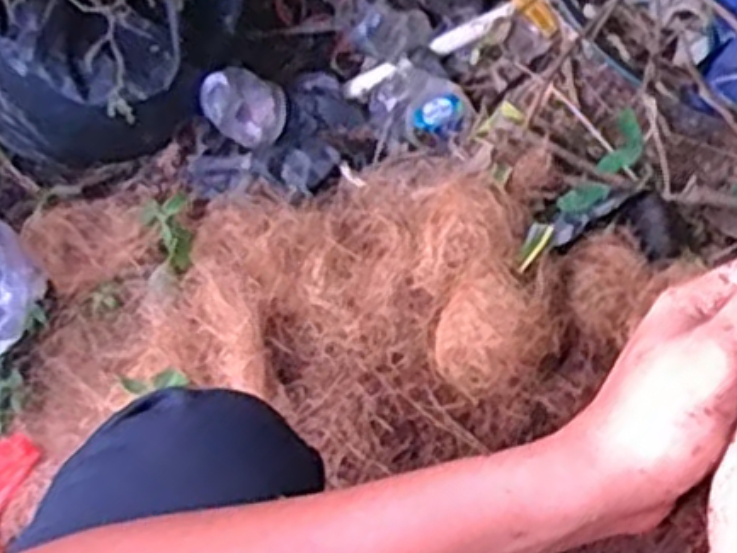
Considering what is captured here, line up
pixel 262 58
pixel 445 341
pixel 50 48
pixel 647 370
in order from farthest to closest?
1. pixel 262 58
2. pixel 50 48
3. pixel 445 341
4. pixel 647 370

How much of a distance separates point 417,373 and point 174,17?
416 millimetres

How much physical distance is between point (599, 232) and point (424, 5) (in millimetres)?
364

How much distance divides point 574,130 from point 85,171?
0.543m

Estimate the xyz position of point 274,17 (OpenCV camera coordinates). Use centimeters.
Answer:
(-10.9, -30.6, 127.3)

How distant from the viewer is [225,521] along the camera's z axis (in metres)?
0.403

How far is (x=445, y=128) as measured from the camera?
1.128 m

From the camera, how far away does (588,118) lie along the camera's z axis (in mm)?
1144

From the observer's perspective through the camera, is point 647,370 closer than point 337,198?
Yes

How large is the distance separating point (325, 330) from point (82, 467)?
1.763 ft

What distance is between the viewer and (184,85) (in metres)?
1.152

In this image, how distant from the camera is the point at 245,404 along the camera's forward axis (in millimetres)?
503

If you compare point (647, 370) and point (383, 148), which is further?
point (383, 148)

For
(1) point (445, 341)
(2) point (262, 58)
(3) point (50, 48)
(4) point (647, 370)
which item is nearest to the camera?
(4) point (647, 370)

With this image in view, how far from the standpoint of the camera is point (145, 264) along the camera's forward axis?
106.7 centimetres

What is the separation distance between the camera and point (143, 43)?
1.034 metres

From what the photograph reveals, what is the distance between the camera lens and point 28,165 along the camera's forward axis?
3.945ft

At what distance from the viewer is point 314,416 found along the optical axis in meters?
1.002

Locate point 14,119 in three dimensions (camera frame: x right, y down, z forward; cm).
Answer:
(-38.1, -16.7, 117.0)

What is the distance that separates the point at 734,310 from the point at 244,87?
0.826 metres

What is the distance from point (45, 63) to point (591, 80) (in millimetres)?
566

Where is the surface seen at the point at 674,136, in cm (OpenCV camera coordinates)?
(33.1, -15.0, 111.1)
